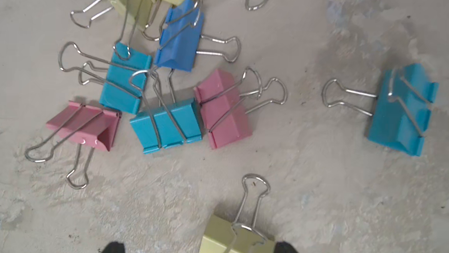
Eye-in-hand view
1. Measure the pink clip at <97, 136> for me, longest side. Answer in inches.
2.1
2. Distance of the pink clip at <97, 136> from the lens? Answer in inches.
8.2
